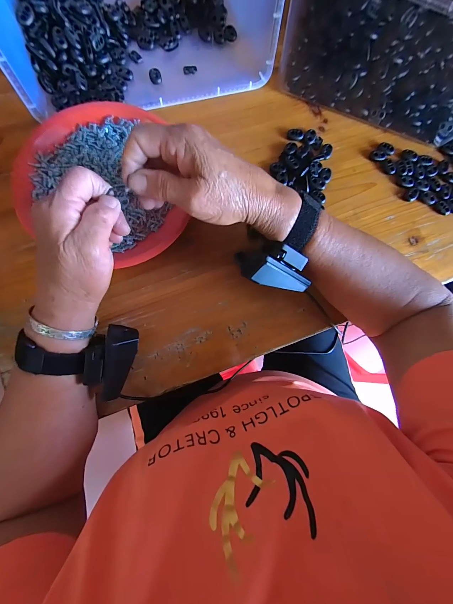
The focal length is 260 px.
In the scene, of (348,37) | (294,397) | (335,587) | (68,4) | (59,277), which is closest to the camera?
(335,587)

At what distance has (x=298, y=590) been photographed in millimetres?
140

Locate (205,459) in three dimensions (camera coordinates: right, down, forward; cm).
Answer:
(-1.7, 13.1, 22.0)

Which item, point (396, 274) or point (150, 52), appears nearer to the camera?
point (396, 274)

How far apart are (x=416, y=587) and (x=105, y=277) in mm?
263

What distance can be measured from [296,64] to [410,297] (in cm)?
34.9

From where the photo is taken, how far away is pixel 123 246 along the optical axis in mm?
305

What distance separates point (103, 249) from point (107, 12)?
1.179ft

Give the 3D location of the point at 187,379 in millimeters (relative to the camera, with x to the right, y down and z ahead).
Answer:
(-45, 92, 309)

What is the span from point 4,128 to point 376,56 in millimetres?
486

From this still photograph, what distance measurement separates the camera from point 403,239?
13.87 inches

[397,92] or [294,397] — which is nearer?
[294,397]

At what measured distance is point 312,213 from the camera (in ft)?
0.780

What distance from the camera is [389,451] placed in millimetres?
182

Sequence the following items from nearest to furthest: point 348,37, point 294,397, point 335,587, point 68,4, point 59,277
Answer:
1. point 335,587
2. point 59,277
3. point 294,397
4. point 68,4
5. point 348,37

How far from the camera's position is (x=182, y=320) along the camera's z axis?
12.30 inches

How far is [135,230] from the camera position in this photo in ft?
1.029

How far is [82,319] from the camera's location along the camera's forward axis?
0.221 m

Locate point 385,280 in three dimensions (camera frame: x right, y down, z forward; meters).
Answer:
(0.154, -0.021, 0.254)

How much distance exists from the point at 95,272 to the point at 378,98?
0.426m

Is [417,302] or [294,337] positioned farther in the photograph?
[294,337]

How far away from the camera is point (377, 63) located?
35.0 centimetres

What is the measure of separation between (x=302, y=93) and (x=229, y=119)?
0.362ft
